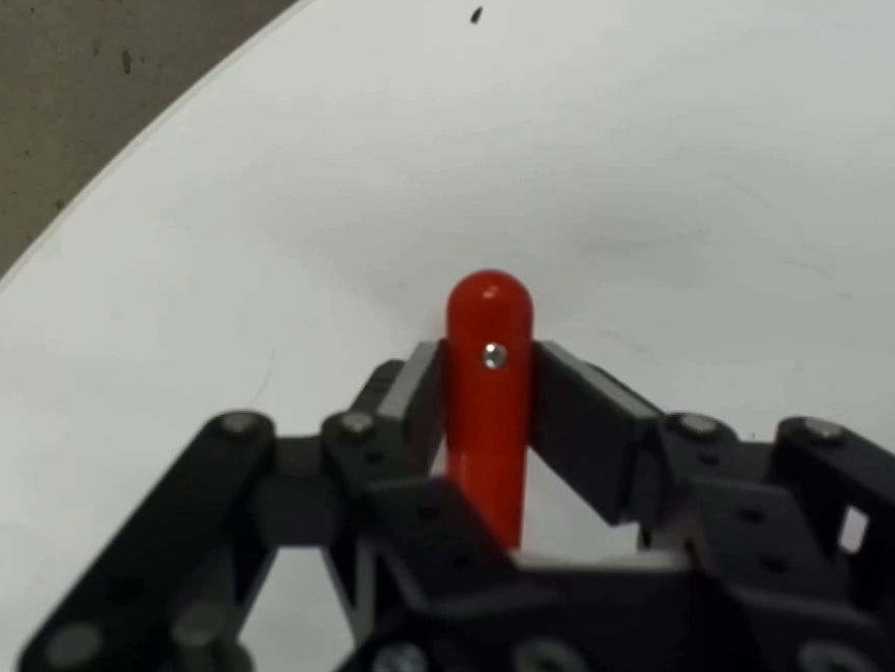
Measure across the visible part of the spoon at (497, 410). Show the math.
Real size ≈ 1.8 cm
Edge pixels: (448, 410), (531, 410)
Apparent size = 531 − 448 = 83 px
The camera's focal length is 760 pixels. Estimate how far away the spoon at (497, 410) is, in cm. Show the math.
Distance from the camera = focal length × real size / apparent size = 760 × 1.8 / 83 = 16.5 cm
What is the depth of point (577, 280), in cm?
18.3
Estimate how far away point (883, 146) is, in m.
0.174
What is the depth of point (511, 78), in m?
0.182
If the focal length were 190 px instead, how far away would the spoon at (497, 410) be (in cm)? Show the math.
Distance from the camera = focal length × real size / apparent size = 190 × 1.8 / 83 = 4.1 cm
